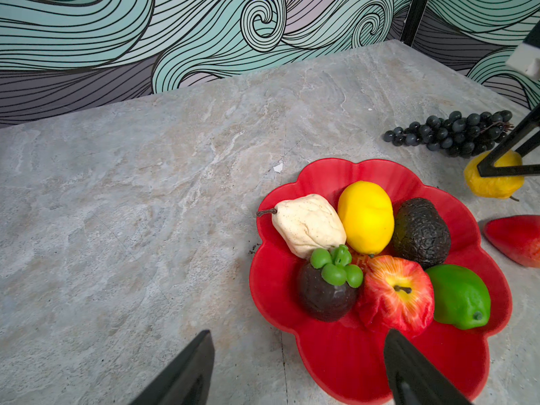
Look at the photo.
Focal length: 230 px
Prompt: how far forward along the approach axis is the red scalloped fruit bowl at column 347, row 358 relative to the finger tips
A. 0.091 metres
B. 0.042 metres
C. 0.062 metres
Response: C. 0.062 metres

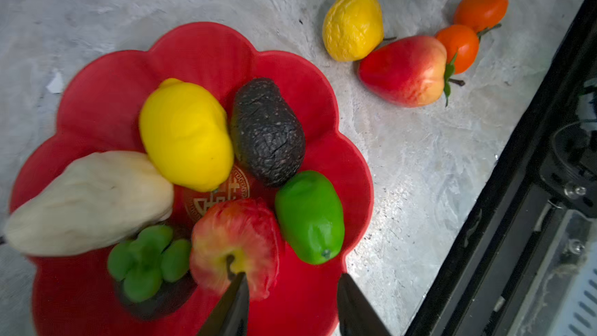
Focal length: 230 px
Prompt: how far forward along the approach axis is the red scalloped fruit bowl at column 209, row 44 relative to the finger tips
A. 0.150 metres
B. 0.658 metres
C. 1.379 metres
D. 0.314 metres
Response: A. 0.150 metres

